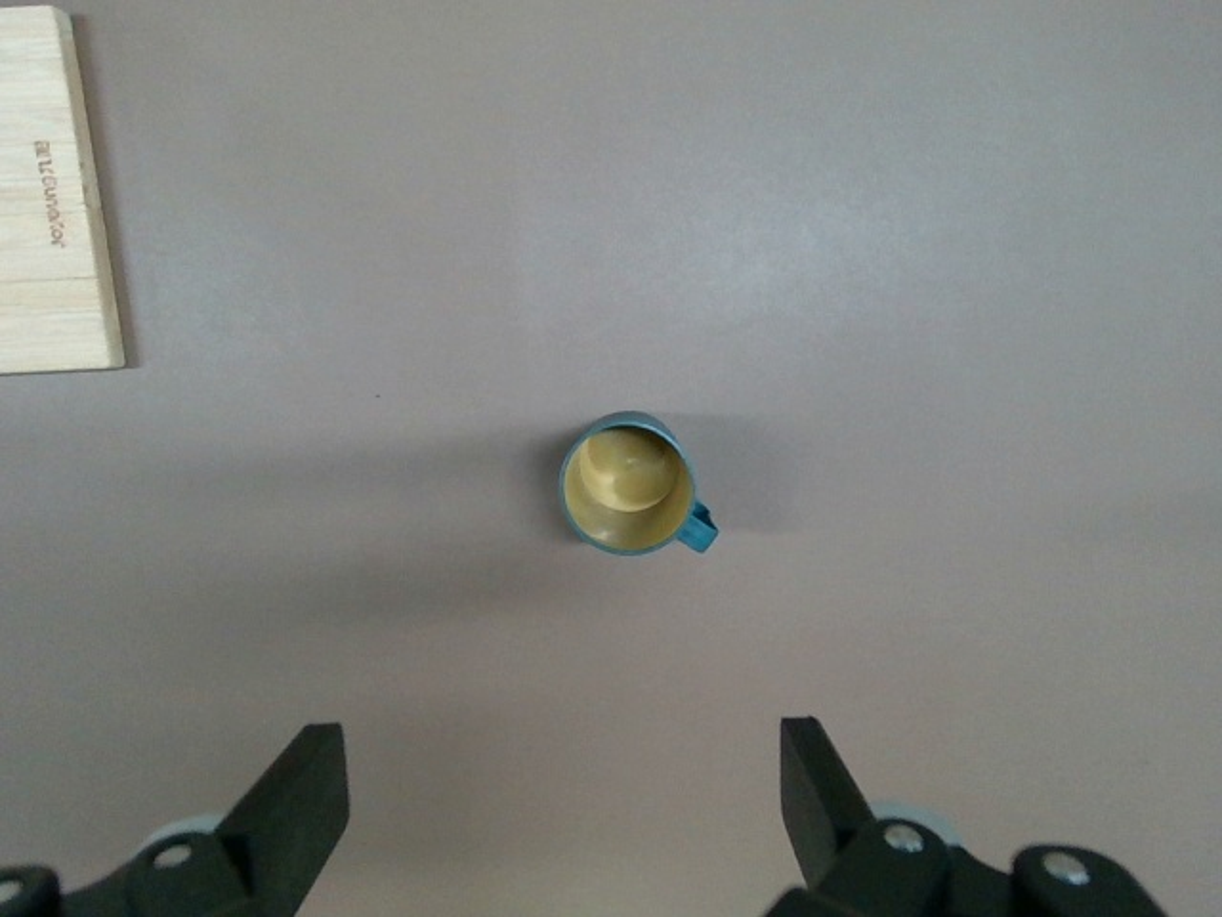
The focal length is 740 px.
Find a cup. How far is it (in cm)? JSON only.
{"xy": [631, 501], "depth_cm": 54.0}
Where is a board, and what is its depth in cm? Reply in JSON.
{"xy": [58, 285], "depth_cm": 51.3}
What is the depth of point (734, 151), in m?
0.504
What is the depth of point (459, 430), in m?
0.541
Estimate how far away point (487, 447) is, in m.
0.543
